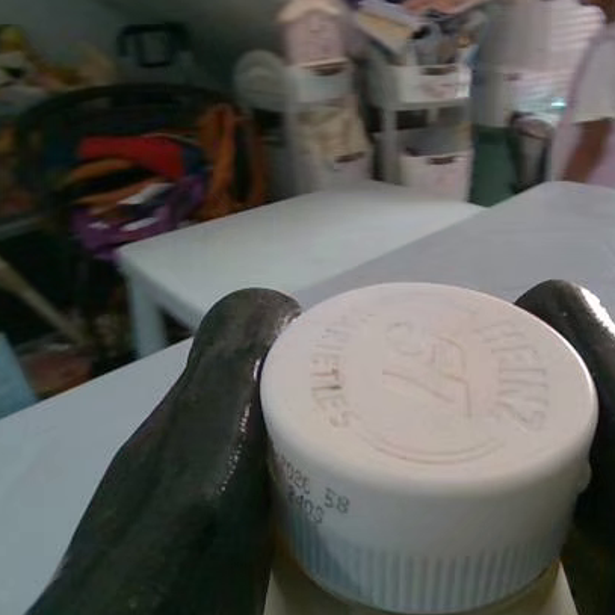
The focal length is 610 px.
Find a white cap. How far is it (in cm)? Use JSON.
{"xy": [429, 411], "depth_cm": 6.2}
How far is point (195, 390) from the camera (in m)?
0.066
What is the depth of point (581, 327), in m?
0.079
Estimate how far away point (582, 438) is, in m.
0.061
